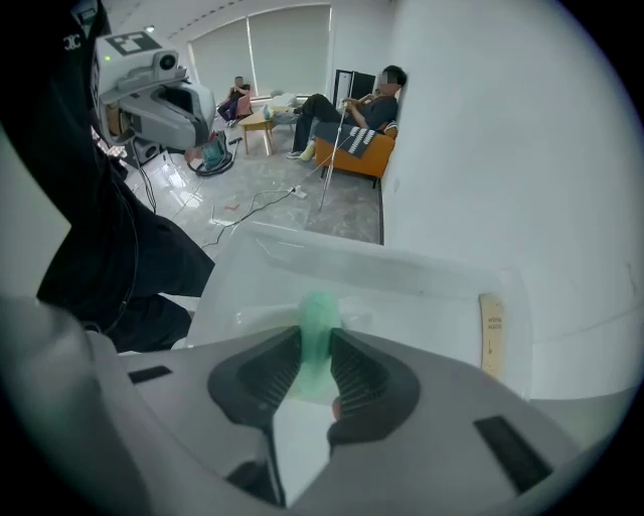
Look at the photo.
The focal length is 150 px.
Q: depth of point (x=238, y=220)
I need it in cm. No need to be exact. Say it as you would aloud.
A: One hundred eighteen centimetres.
Q: Point (x=459, y=226) is how far from the camera? I need it in cm. No need to be exact. Say it as you would aloud.
A: Thirty-six centimetres.
Q: Between point (x=283, y=260) and point (x=324, y=230), what's closest to the camera?
A: Point (x=283, y=260).
